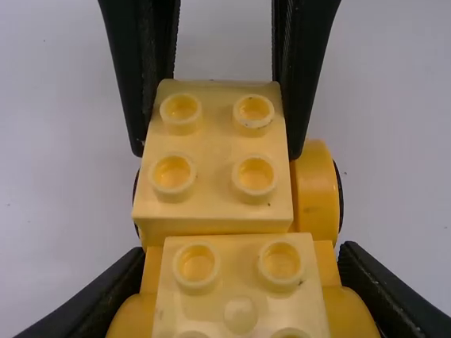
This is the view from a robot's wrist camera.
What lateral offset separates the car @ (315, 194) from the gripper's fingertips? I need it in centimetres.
1.9 cm to the right
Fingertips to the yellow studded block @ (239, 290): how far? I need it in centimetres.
approx. 3.7 cm
